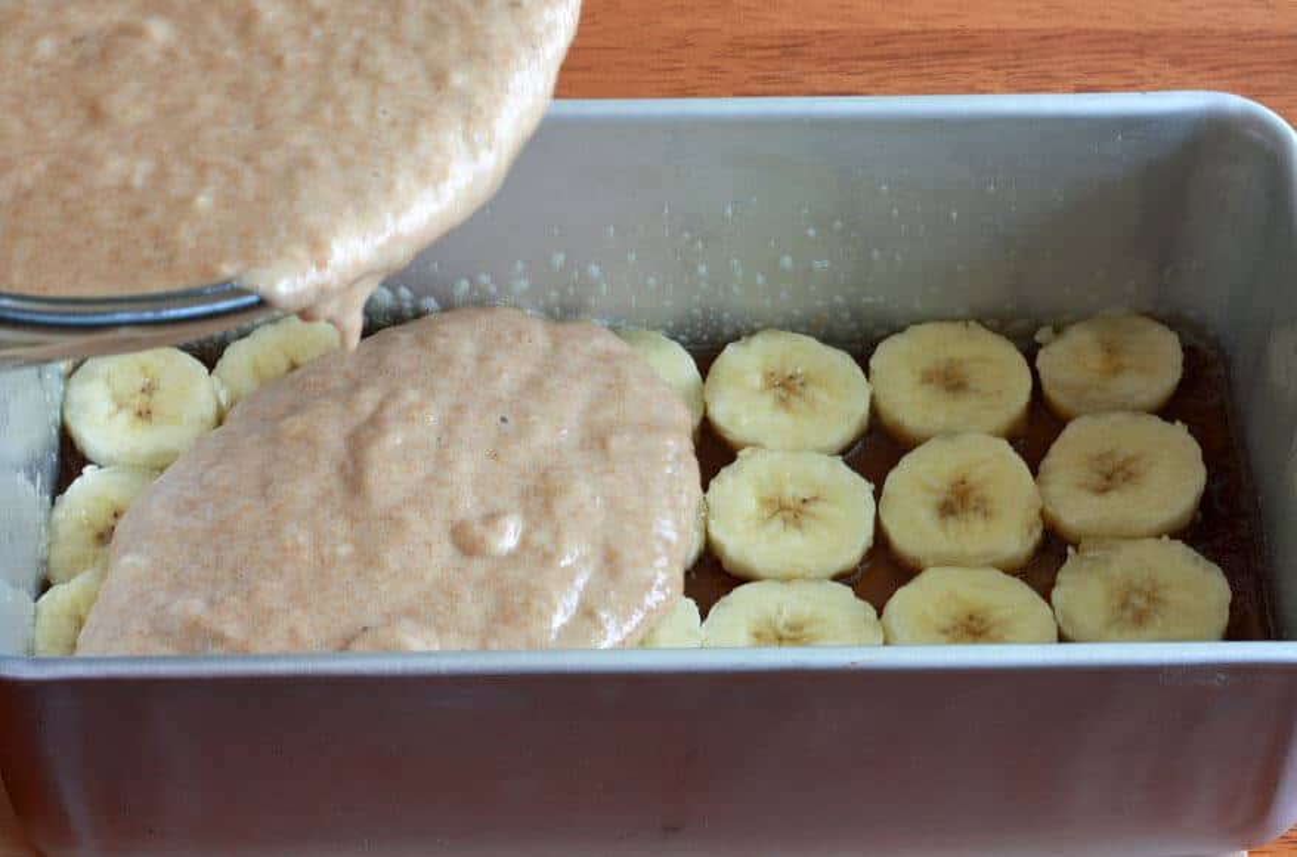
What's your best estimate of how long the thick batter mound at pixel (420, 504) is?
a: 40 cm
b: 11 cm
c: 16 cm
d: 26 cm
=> b
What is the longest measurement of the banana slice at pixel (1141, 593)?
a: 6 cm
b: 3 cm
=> b
